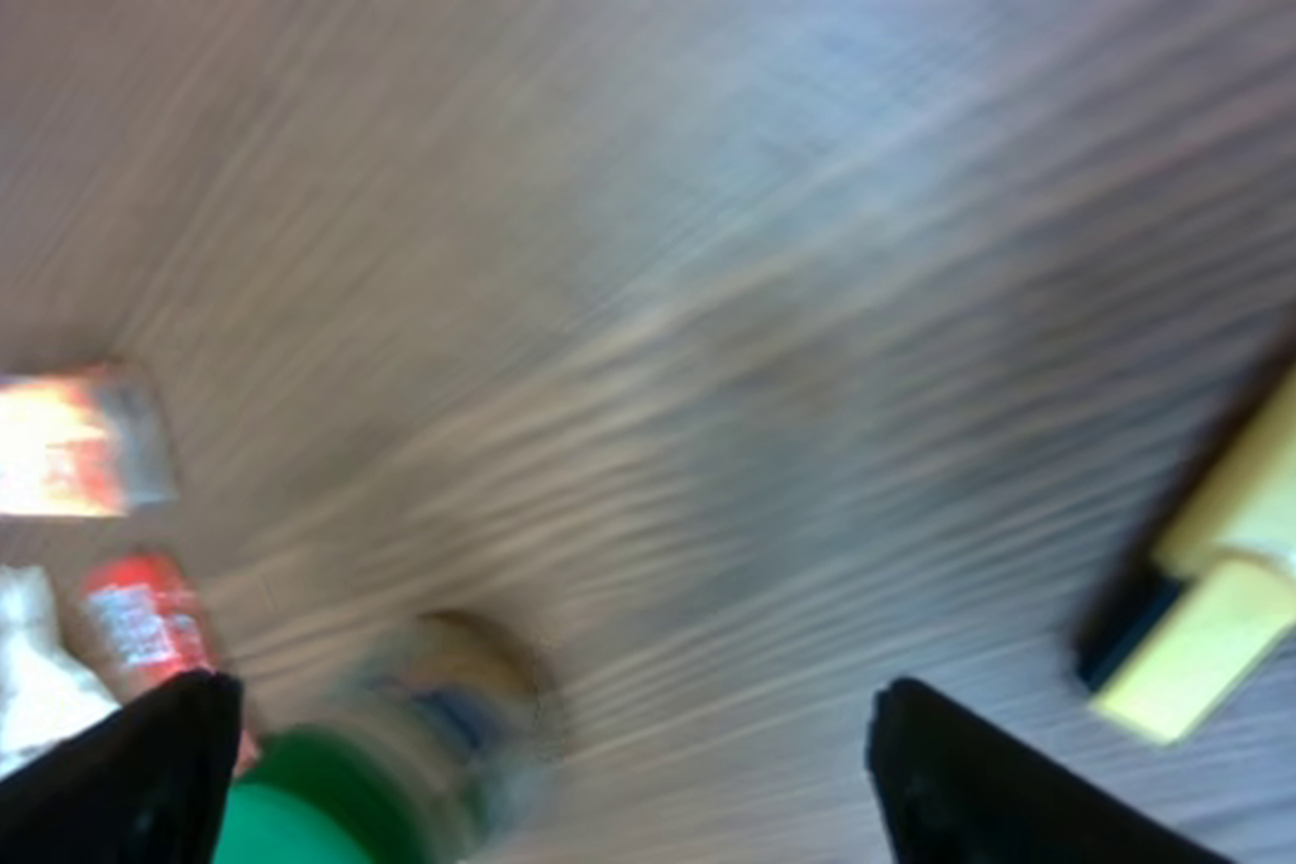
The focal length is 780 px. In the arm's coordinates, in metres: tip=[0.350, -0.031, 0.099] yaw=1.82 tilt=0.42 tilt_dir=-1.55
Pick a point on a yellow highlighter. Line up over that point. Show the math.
Yellow highlighter: at (1244, 550)
Where the gripper would land: (740, 437)
Offset right in the image ≈ 0.095 m
Offset up in the image ≈ -0.003 m
Image right, in the arm's axes = (cos(yaw), sin(yaw)) = (cos(1.82), sin(1.82)) = (-0.247, 0.969)
Image up, in the arm's axes = (-sin(yaw), cos(yaw)) = (-0.969, -0.247)
Move = offset right × image right + offset up × image up = 0.095 × (-0.247, 0.969) + (-0.003) × (-0.969, -0.247) = (-0.021, 0.093) m
Goal = tip + move = (0.350, -0.031) + (-0.021, 0.093) = (0.329, 0.062) m
Distance to move = √((-0.021)² + 0.093²) = 0.095 m
Already lined up (within 0.02 m)? 0.095 ≥ 0.02, so no
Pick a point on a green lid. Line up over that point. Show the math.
Green lid: at (267, 814)
Where the gripper would land: (740, 437)
Offset right in the image ≈ -0.085 m
Offset up in the image ≈ -0.080 m
Image right, in the arm's axes = (cos(yaw), sin(yaw)) = (cos(1.82), sin(1.82)) = (-0.247, 0.969)
Image up, in the arm's axes = (-sin(yaw), cos(yaw)) = (-0.969, -0.247)
Move = offset right × image right + offset up × image up = -0.085 × (-0.247, 0.969) + (-0.080) × (-0.969, -0.247) = (0.099, -0.063) m
Goal = tip + move = (0.350, -0.031) + (0.099, -0.063) = (0.449, -0.094) m
Distance to move = √(0.099² + (-0.063)²) = 0.117 m
Already lined up (within 0.02 m)? 0.117 ≥ 0.02, so no
